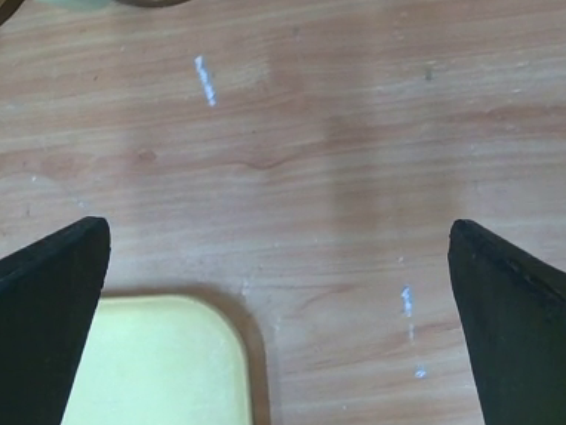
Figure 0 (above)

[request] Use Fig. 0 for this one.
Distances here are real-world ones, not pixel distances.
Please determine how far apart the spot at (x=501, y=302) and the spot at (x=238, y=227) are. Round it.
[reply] around 0.18 m
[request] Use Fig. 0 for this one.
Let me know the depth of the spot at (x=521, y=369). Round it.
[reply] around 0.10 m
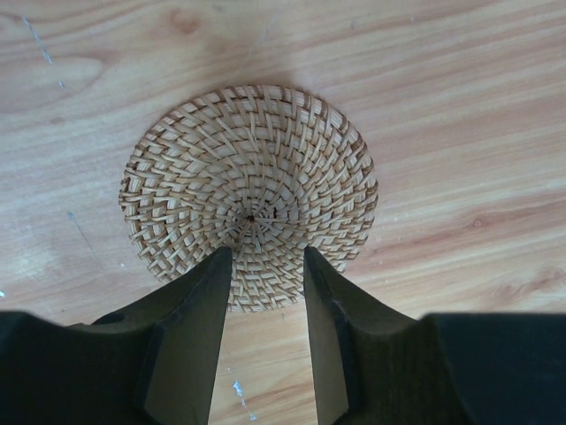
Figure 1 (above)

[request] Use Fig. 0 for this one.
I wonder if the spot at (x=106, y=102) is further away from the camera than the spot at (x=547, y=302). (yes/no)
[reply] yes
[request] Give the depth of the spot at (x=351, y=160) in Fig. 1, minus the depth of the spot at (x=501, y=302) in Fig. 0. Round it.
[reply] 0.03 m
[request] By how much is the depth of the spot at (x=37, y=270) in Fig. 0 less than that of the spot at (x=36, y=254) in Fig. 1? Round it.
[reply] 0.03 m
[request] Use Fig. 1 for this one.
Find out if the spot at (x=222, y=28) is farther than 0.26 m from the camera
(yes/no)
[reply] no
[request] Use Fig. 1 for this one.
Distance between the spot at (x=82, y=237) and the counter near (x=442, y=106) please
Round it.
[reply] around 0.16 m
